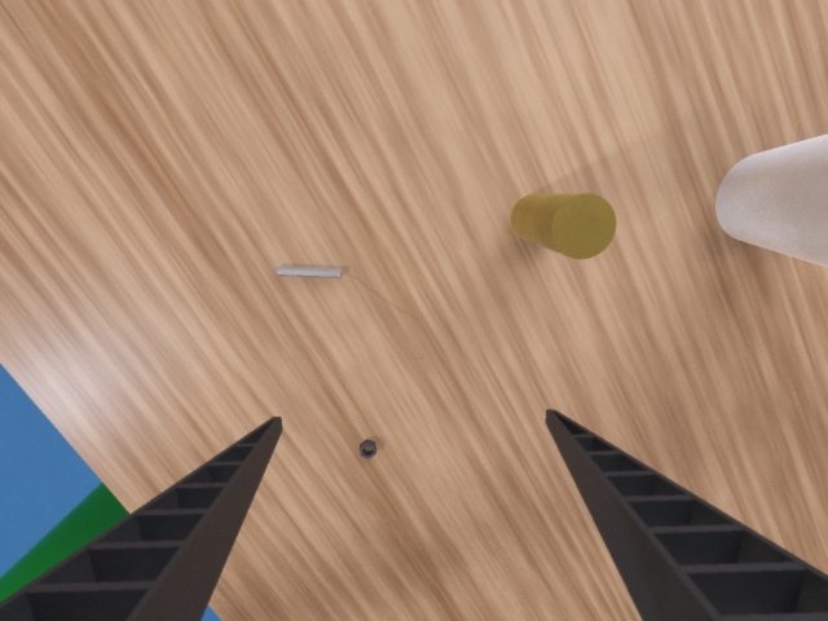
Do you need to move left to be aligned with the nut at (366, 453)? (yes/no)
Yes
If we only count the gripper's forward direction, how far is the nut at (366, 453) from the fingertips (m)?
Close to 0.089 m.
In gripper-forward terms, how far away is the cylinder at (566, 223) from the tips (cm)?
Something like 2.3 cm.
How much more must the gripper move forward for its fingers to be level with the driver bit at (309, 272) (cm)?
Approximately 8.8 cm.
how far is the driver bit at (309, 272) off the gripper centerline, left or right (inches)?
Maybe 2.2 in to the left.
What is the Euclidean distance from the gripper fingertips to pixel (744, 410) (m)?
Pixel (744, 410) is 0.229 m away.
